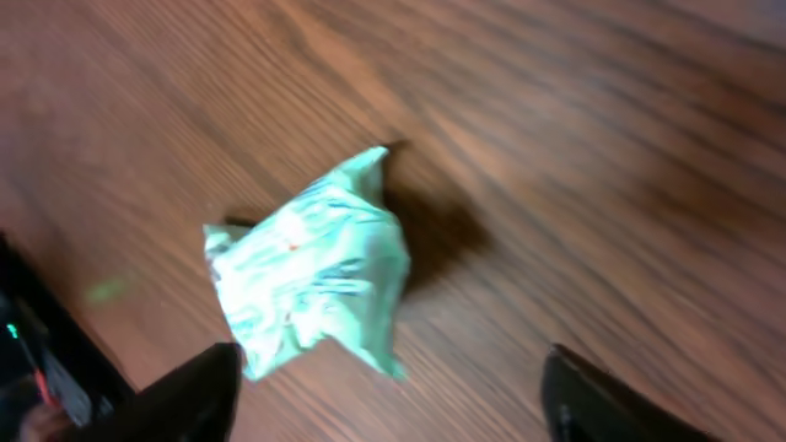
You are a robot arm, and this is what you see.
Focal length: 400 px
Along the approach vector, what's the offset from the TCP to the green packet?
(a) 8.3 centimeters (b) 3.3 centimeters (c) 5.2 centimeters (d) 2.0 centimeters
c
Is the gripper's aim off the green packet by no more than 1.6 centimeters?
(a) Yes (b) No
b
